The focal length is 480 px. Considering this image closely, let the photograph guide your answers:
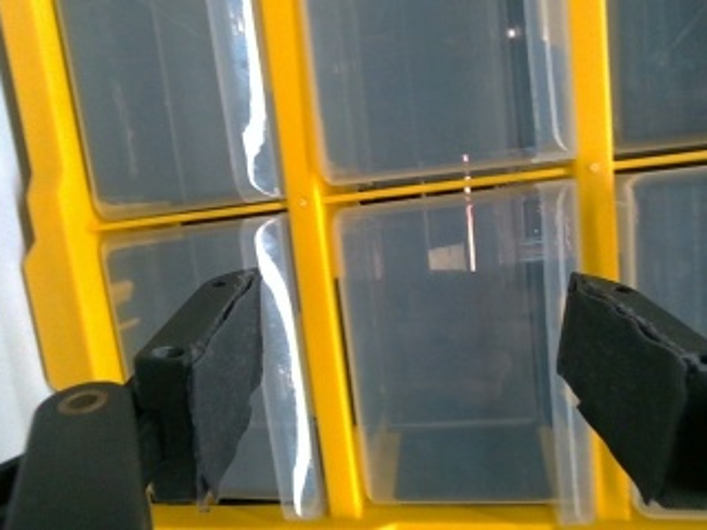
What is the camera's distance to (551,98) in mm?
139

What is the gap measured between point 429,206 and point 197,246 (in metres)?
0.089

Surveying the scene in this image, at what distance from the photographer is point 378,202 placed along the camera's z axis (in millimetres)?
169

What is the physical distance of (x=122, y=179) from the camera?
188mm

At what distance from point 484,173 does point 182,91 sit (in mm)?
114

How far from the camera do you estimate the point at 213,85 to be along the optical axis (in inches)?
6.90

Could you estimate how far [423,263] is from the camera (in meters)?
0.166

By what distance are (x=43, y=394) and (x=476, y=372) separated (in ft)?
0.551

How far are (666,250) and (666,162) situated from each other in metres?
0.028

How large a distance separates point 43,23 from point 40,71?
18 mm

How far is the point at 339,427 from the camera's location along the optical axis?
177mm

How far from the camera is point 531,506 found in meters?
0.171

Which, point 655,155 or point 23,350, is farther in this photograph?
point 23,350

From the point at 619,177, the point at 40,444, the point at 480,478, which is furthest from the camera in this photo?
the point at 480,478

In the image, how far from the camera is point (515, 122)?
0.151 meters

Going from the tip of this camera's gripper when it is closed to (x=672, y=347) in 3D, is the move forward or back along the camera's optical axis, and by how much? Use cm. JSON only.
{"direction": "back", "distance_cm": 4.2}

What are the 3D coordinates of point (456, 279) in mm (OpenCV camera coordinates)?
(35, 5, 164)

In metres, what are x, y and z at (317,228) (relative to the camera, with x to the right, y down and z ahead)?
(-0.013, -0.013, 0.168)

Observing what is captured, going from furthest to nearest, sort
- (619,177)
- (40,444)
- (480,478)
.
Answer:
(480,478) → (619,177) → (40,444)

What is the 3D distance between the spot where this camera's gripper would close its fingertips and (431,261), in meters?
0.056

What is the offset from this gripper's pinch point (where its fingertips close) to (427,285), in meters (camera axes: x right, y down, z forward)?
(0.015, 0.001, 0.055)

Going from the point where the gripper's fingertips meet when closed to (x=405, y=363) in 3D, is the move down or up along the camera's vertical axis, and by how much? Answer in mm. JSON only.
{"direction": "down", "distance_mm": 29}

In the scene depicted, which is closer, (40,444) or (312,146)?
(40,444)

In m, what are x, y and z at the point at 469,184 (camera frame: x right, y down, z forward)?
(0.038, -0.026, 0.156)

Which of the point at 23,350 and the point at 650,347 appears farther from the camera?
the point at 23,350

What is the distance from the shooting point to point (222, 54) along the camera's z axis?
158 mm

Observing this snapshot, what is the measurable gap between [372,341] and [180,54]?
12.6cm
